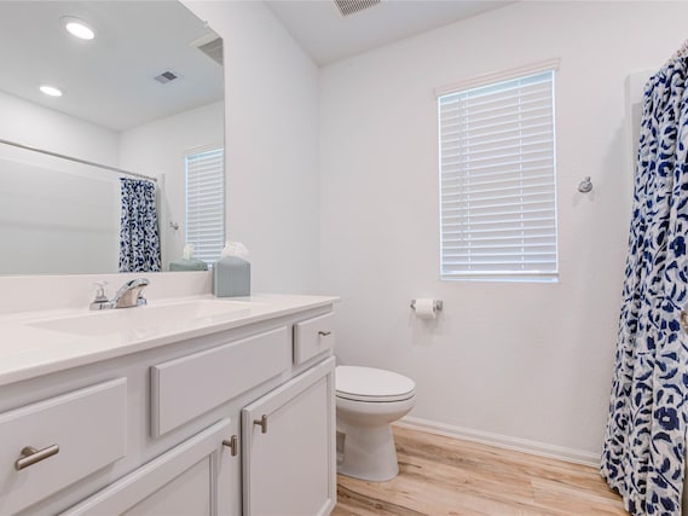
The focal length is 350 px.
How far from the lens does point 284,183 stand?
201cm

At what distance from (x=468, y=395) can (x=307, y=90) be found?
7.07 ft

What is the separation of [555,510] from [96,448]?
5.58 ft

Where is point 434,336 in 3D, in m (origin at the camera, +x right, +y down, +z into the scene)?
(0.53, 0.47, 2.07)

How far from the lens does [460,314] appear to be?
2.02 metres

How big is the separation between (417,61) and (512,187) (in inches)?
38.4

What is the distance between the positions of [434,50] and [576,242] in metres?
1.36

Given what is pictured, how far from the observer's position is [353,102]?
7.67 ft

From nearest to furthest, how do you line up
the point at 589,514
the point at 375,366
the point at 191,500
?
1. the point at 191,500
2. the point at 589,514
3. the point at 375,366

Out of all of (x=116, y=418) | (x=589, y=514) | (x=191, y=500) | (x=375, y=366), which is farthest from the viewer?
(x=375, y=366)

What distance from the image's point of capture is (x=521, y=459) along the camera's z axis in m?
1.80

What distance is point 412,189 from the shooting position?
2146 millimetres

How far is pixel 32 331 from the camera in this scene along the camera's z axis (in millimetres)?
715

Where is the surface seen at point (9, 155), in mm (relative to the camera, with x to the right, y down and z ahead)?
(-906, -278, 895)

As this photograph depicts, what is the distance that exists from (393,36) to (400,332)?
1.84 meters

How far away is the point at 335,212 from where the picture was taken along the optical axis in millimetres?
2384

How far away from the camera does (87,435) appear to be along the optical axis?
0.49 meters

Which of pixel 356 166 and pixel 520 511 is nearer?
pixel 520 511

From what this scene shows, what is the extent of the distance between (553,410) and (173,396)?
1.91 metres

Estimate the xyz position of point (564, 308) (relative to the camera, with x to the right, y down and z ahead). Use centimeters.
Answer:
(112, 26, 181)

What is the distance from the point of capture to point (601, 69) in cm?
175

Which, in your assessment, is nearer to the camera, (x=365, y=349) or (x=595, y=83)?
(x=595, y=83)

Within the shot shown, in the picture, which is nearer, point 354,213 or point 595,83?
point 595,83
